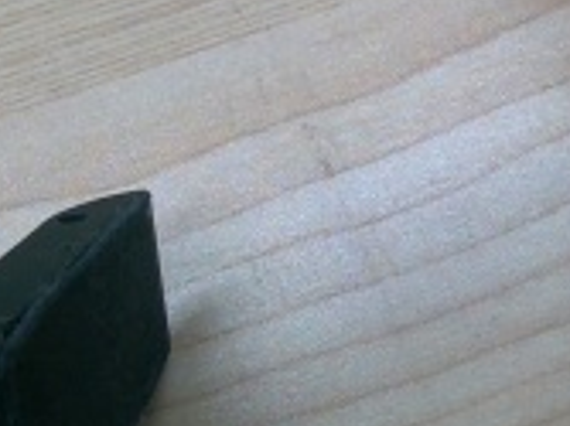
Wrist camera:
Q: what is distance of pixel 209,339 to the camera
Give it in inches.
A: 4 inches
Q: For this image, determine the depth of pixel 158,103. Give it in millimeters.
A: 123 millimeters
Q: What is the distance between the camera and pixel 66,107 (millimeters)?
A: 125 millimeters
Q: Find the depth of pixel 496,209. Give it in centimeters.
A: 11 centimeters
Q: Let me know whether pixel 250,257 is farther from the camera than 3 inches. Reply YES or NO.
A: YES
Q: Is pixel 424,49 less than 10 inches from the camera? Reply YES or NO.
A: YES
